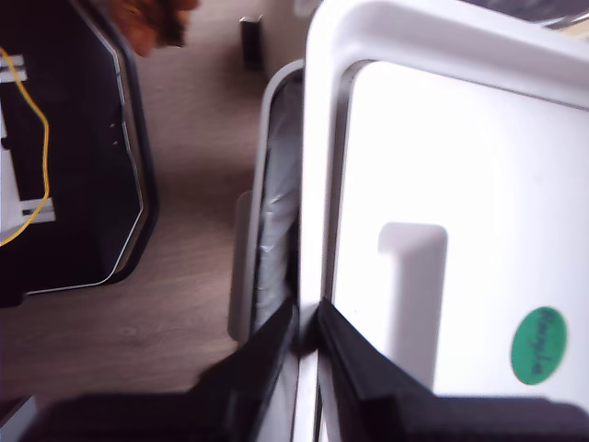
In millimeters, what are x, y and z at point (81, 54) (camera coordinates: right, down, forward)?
(-368, -281, 710)

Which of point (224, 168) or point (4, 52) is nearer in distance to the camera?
point (4, 52)

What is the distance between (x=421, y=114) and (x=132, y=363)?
0.93 meters

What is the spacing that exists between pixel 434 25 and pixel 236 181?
775mm

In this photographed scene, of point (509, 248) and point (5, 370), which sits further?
point (5, 370)

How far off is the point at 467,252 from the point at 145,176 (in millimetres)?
789

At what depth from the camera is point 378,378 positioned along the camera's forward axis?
0.08 meters

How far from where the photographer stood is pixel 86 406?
2.20 inches

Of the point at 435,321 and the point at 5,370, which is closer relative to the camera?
the point at 435,321

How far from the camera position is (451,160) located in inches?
6.06

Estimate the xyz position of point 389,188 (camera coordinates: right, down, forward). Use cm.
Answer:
(3.2, -1.2, 14.8)

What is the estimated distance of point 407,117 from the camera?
0.477ft

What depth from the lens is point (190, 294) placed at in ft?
2.96

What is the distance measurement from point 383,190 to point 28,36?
77.0 cm

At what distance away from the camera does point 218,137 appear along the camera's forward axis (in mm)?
869

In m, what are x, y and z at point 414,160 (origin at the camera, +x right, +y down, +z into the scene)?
(0.041, -0.022, 0.149)

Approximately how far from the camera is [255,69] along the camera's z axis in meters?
0.85

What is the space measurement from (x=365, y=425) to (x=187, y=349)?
923 mm

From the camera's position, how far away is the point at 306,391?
0.12m

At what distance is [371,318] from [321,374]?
0.146 feet

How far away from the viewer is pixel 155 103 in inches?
33.11

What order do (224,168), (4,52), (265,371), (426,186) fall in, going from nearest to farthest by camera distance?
(265,371), (426,186), (4,52), (224,168)

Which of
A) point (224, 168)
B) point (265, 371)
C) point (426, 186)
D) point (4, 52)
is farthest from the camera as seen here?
point (224, 168)
